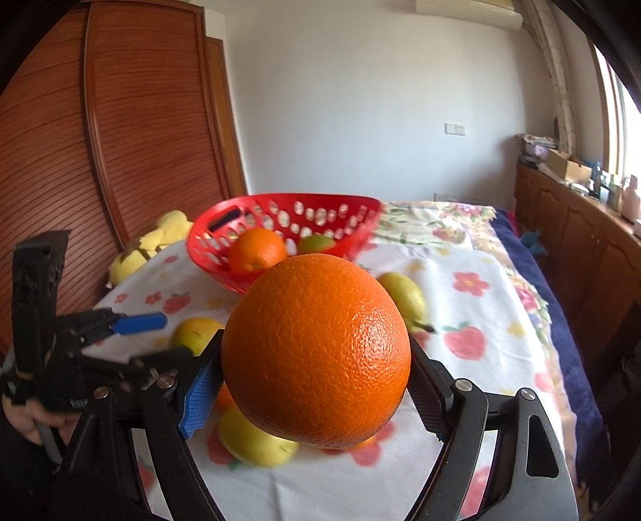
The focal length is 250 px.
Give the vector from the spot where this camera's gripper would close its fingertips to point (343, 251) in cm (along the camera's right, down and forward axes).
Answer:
(2.4, -4.8, 8.0)

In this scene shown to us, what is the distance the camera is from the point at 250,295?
86 mm

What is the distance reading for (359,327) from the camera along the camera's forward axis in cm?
7.5

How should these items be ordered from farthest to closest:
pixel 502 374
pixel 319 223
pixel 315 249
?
1. pixel 319 223
2. pixel 315 249
3. pixel 502 374

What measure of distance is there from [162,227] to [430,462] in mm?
872

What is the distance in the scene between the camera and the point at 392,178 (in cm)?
190.0

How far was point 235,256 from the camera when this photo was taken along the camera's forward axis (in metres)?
0.285

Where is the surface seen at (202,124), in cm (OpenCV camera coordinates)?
(-58.2, -73.4, 104.5)

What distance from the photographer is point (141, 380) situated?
0.119 meters

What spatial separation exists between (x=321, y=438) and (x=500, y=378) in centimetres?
19.7

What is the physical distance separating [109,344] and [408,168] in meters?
2.093

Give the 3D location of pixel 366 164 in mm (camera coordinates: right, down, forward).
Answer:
(440, -841, 1909)

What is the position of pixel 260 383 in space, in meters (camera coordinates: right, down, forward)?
(-0.017, 0.038, 0.071)

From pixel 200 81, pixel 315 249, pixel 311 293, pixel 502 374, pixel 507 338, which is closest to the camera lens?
pixel 311 293

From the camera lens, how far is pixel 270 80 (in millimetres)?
1710

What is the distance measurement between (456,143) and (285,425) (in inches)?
83.62

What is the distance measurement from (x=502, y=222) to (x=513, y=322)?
42.82 inches

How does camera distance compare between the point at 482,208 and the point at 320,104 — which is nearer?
the point at 482,208

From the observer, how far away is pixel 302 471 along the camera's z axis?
0.429 feet

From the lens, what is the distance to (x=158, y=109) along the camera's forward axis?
0.762m

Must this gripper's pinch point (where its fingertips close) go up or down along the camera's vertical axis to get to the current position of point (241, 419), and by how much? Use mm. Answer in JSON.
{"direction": "down", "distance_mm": 62}

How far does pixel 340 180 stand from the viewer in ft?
6.767

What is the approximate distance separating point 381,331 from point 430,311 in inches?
8.12

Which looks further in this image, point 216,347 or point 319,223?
point 319,223

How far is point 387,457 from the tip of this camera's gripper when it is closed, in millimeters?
114

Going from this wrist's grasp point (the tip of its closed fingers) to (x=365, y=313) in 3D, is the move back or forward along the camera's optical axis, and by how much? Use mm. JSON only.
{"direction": "back", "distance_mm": 51}
